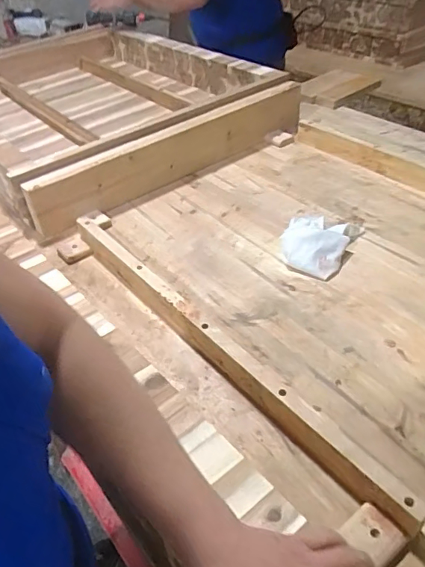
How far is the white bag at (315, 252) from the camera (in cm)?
83.3
